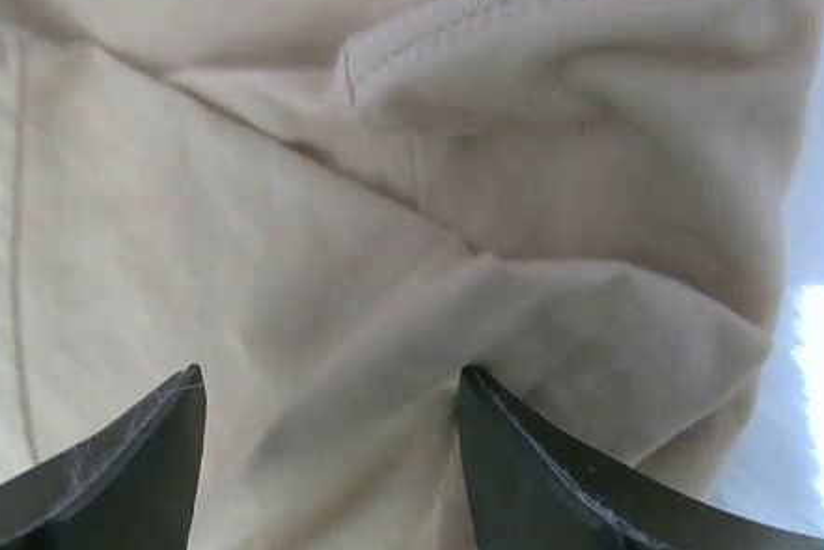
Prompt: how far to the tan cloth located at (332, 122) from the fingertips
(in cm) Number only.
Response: 5.4

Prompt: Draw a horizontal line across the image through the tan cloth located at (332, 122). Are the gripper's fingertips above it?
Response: no

